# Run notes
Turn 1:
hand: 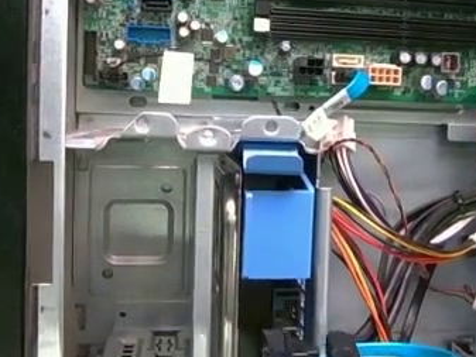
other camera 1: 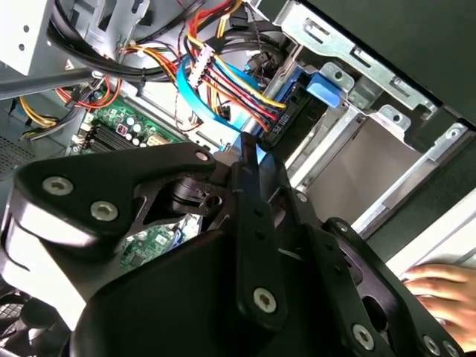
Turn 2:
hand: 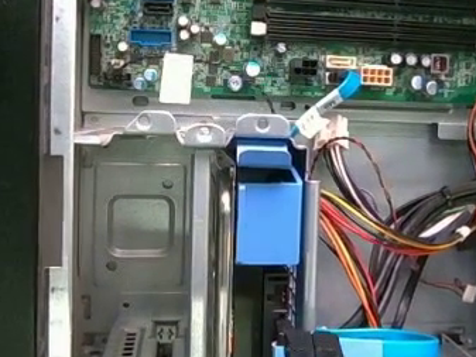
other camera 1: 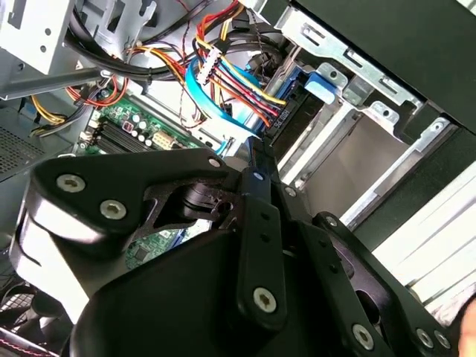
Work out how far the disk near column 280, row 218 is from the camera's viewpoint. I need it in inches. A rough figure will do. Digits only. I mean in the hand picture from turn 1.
6
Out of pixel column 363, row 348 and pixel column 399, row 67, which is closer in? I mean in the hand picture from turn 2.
pixel column 363, row 348
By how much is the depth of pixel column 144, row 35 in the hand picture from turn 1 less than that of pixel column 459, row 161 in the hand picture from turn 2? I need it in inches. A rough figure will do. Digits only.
2
